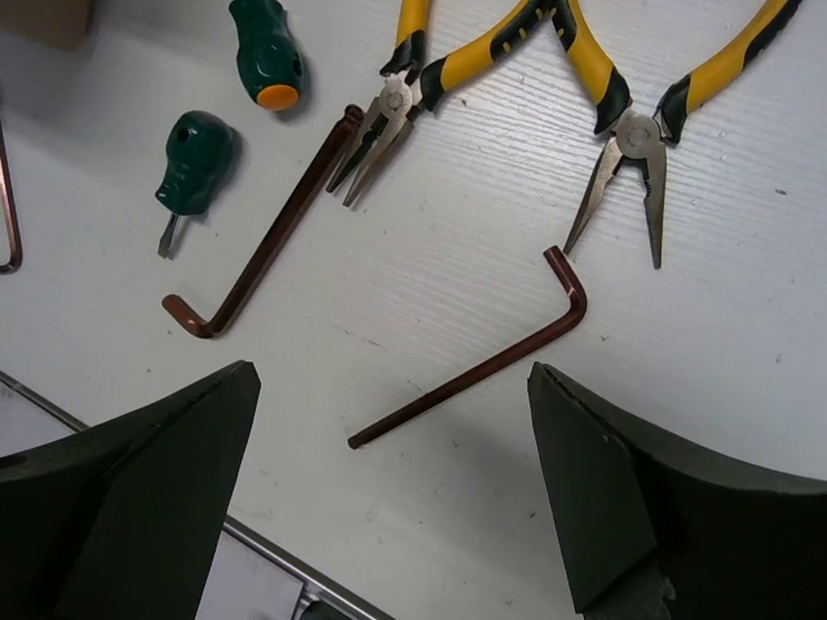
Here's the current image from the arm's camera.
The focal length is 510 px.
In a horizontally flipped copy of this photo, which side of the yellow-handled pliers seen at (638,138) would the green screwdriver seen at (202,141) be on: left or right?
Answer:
right
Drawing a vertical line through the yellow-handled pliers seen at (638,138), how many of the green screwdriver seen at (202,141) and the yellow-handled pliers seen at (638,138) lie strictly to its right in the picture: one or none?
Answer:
none
